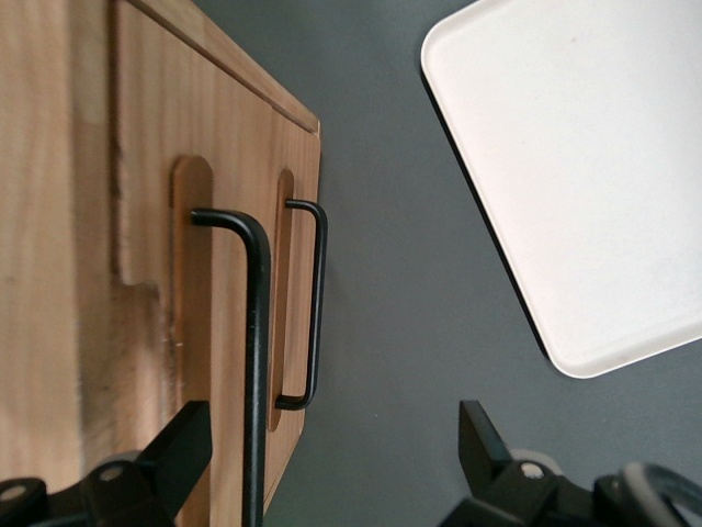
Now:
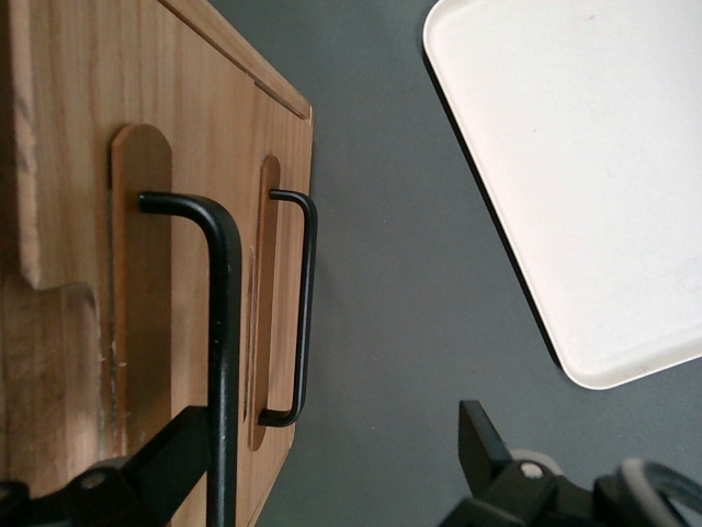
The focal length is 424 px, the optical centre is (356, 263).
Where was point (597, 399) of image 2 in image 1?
[582, 387]
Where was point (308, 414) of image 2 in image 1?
[317, 402]
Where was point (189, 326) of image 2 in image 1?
[223, 317]
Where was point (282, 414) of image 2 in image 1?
[296, 399]
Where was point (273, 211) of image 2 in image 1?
[288, 218]
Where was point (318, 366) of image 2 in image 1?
[326, 358]
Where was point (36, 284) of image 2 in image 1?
[127, 281]
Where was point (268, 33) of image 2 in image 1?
[279, 54]
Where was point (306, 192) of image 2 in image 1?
[315, 200]
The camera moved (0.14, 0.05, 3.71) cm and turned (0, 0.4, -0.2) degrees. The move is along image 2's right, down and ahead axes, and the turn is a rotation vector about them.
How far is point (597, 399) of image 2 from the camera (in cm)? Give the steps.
Match in image 1: (582, 387)
Lens distortion: small
Corrected for the turn = (582, 387) rotated by (0, -0.4, 0.2) degrees = (578, 387)
Shift in x = 578 - 597 = -19 px
Pixels from centre = 578 - 356 = 222 px
Depth = (focal length · move right - pixels from centre · move ahead) / shift = (424 · 0.14 - 222 · 3.71) / (-19) = (59.36 - 823.62) / (-19) = -764.26 / (-19) = 40.2 cm
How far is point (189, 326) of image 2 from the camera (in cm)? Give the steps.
Match in image 1: (223, 317)
Lens distortion: small
Corrected for the turn = (223, 317) rotated by (0, -0.4, 0.2) degrees = (220, 317)
Shift in x = 220 - 189 = 31 px
Pixels from centre = 220 - 356 = -136 px
Depth = (focal length · move right - pixels from centre · move ahead) / shift = (424 · 0.14 - (-136) · 3.71) / 31 = (59.36 - (-504.56)) / 31 = 563.92 / 31 = 18.2 cm
